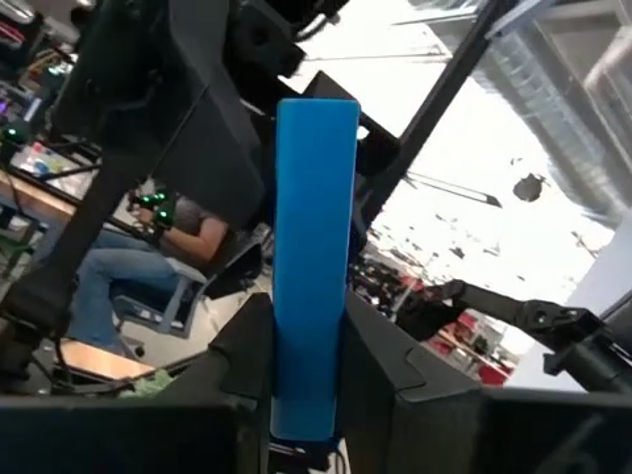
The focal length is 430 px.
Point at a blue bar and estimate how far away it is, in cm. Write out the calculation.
Location: (317, 120)
Edge pixels: (303, 440), (318, 98)
Size in pixels = √((318 - 303)² + (440 - 98)²) = 342 px
Real size ≈ 7.1 cm
Depth = focal length × real size / size in pixels = 430 × 7.1 / 342 = 8.9 cm
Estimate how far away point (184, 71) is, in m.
0.14
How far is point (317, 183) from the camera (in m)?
0.08
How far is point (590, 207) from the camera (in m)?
3.28
